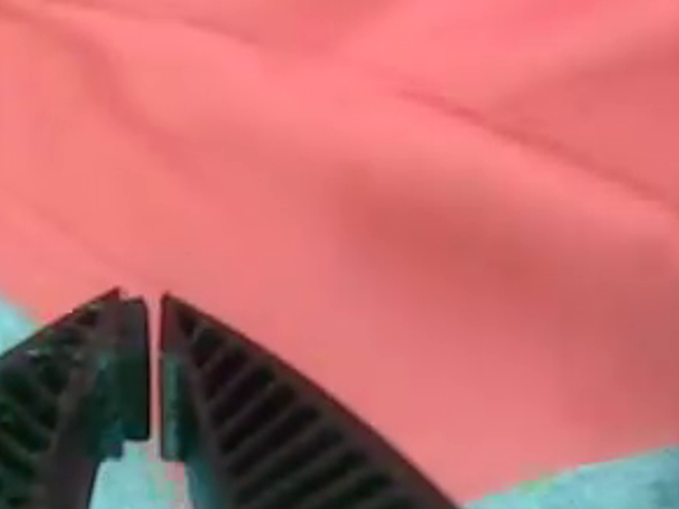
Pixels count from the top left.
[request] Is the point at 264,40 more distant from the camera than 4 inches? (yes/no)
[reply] Yes
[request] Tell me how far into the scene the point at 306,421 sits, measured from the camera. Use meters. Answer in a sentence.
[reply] The estimated depth of the point at 306,421 from the camera is 0.111 meters.
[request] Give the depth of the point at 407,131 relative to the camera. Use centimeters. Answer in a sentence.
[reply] In camera coordinates, the point at 407,131 has a depth of 15.6 centimeters.
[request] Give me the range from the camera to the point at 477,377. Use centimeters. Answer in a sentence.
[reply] The estimated depth of the point at 477,377 from the camera is 17.8 centimeters.
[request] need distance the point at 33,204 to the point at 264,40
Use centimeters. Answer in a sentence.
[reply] The Euclidean distance from the point at 33,204 to the point at 264,40 measures 4.6 centimeters.
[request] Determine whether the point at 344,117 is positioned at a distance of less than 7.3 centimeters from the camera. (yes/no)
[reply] No
